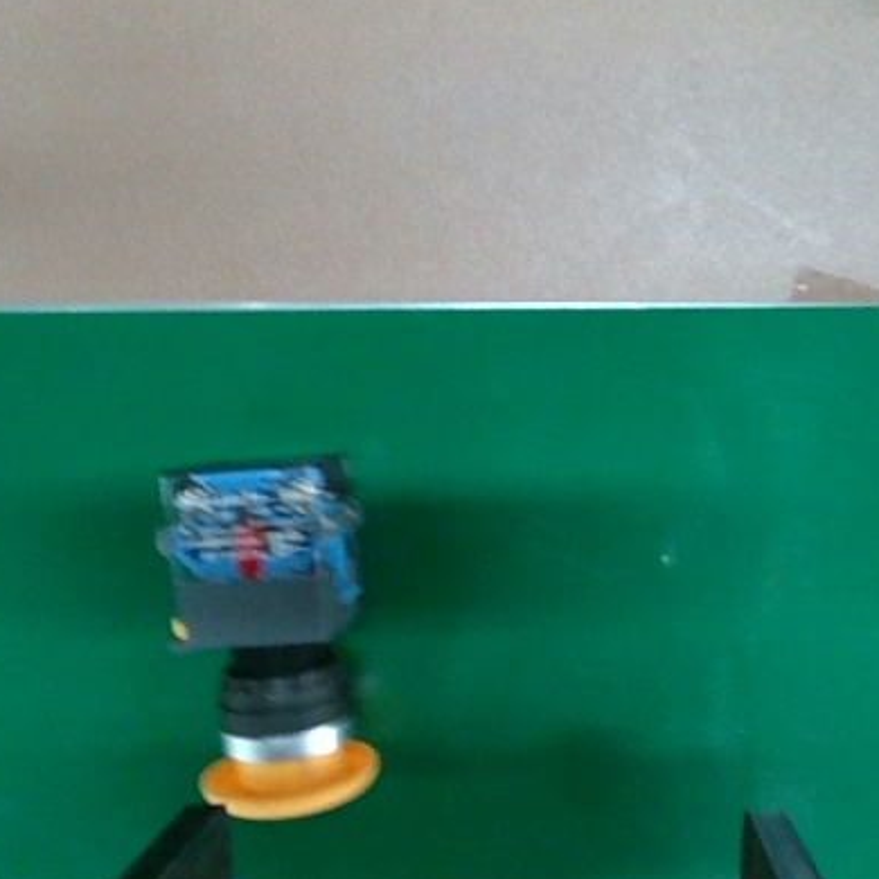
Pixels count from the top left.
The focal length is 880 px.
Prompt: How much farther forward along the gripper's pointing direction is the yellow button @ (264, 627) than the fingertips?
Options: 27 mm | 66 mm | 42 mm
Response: 27 mm

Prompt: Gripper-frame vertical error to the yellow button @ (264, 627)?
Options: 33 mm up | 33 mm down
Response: 33 mm up

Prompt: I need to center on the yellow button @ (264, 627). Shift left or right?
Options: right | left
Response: left

